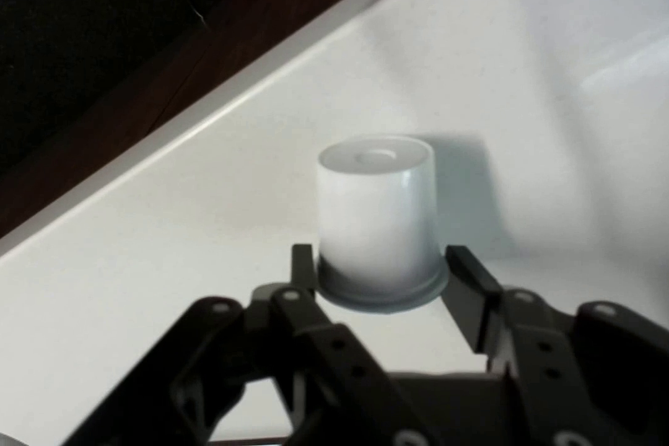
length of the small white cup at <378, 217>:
61 millimeters
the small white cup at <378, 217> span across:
39 millimeters
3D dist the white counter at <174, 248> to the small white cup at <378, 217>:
102 millimeters
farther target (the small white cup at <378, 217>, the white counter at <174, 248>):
the white counter
